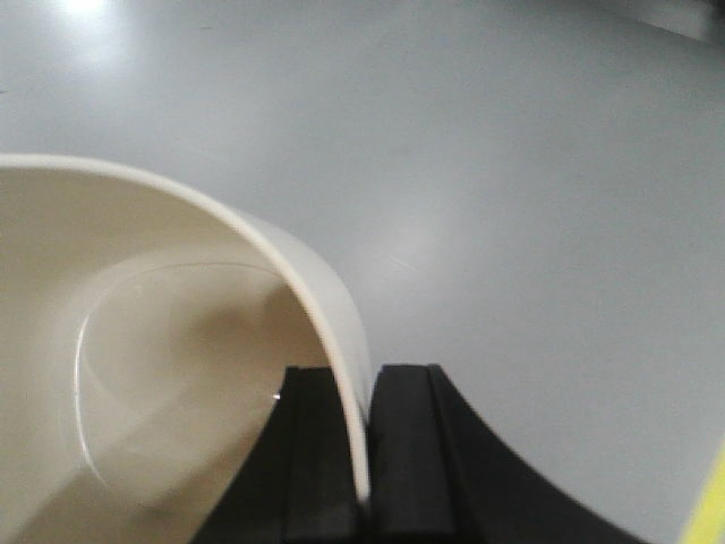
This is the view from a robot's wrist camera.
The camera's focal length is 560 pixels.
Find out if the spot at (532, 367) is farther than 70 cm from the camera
Yes.
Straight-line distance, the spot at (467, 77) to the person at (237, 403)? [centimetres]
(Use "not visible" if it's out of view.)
not visible
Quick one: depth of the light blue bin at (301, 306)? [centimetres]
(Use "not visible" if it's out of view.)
not visible
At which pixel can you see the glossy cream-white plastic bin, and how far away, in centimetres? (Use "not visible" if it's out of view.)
(147, 375), 17 cm
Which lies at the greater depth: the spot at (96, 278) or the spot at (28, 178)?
The spot at (96, 278).
